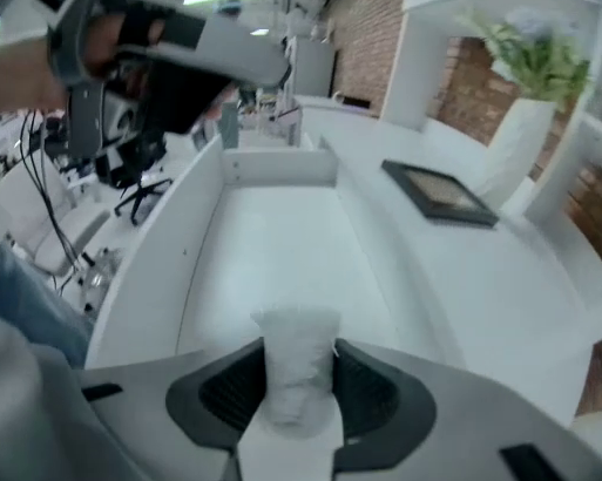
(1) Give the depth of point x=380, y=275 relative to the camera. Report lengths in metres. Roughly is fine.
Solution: 0.24m
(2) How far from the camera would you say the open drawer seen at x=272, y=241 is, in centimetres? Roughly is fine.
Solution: 29cm
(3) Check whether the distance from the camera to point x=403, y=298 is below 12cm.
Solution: No
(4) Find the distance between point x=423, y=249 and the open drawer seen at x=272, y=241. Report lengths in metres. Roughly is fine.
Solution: 0.22m
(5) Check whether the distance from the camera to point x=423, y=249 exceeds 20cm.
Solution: No
